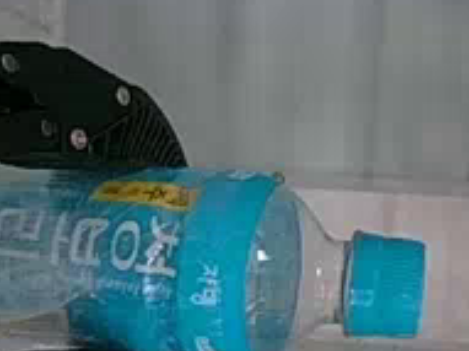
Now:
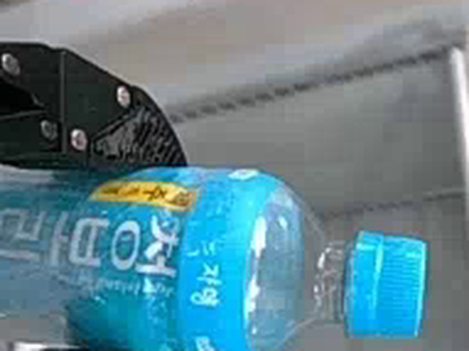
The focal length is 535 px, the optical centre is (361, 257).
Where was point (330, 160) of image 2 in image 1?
out of view
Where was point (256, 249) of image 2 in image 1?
moved
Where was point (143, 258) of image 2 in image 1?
moved
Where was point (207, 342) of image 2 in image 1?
moved
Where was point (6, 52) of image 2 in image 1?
on the gripper
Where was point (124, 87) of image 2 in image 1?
on the gripper
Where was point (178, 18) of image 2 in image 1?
out of view
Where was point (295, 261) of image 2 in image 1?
moved
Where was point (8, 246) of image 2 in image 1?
moved
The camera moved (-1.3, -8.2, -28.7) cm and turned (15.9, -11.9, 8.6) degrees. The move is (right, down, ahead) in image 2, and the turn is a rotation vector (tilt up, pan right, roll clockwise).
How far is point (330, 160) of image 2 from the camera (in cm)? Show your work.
Same point in image 1: out of view, so can't triangulate
Estimated depth ~ 47.5 cm
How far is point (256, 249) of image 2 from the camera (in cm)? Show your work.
Same point in image 1: it moved, so can't triangulate
Estimated depth ~ 14.6 cm
